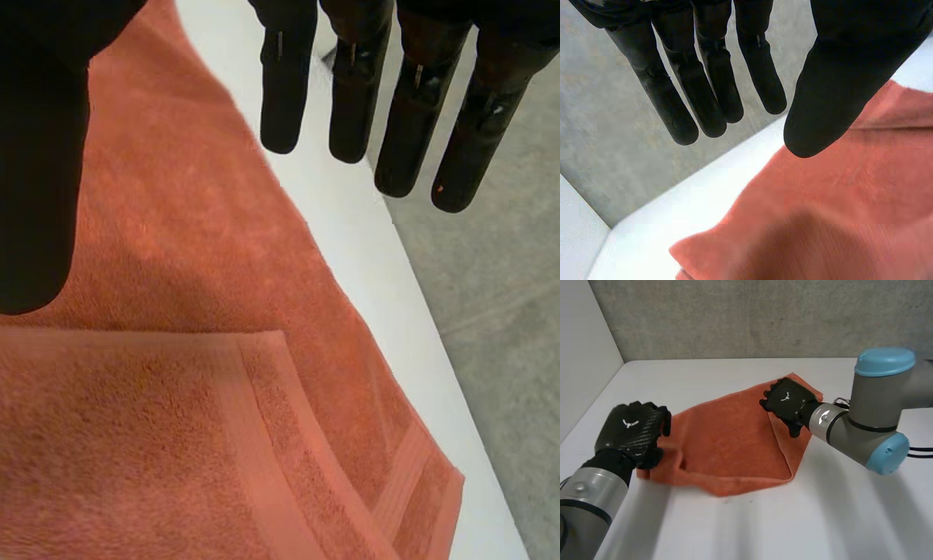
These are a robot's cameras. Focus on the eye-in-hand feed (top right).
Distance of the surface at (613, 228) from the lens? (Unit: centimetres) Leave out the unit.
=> 69.5
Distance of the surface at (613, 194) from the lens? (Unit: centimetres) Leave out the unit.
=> 70.7
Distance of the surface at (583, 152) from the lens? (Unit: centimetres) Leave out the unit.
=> 66.8
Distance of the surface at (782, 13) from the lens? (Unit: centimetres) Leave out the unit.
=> 77.4
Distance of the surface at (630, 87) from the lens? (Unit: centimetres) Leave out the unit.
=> 67.7
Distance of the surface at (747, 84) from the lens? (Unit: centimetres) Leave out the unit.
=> 78.0
